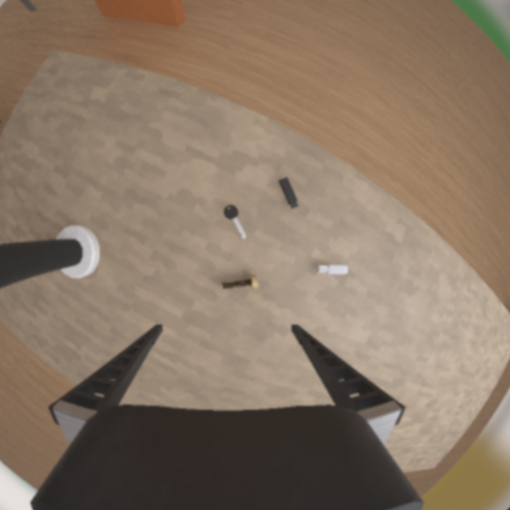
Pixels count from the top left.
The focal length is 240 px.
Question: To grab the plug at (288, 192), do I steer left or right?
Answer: Right.

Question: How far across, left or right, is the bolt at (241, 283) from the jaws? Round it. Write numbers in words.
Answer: Right two centimetres.

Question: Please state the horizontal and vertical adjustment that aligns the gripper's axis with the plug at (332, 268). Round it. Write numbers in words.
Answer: Right seventeen centimetres / up zero centimetres.

